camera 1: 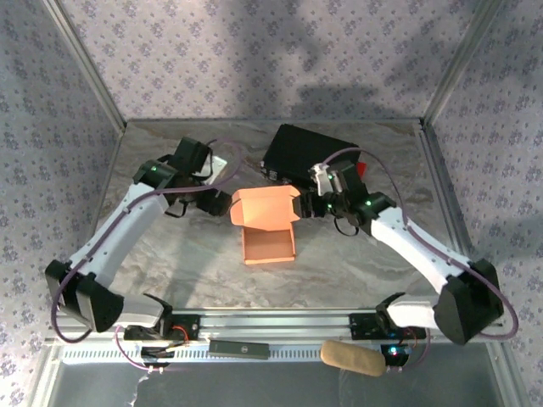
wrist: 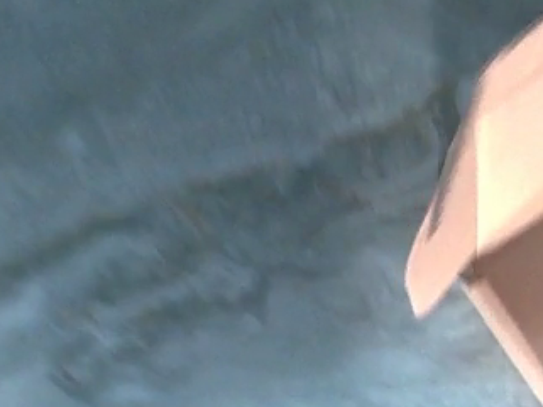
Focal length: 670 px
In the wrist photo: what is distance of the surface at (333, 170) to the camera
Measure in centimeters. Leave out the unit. 29.3
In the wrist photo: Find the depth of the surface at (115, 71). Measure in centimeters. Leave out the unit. 30.2
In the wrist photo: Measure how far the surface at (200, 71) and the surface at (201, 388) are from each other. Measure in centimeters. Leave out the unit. 14.1
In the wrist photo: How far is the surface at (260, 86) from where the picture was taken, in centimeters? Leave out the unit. 29.8
